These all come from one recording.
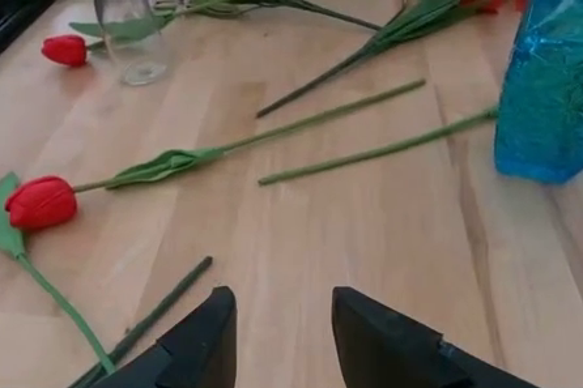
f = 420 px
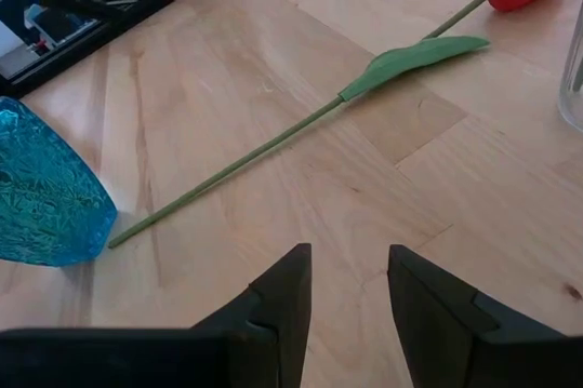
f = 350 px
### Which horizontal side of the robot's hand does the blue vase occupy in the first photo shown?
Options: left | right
right

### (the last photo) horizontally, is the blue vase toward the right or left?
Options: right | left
left

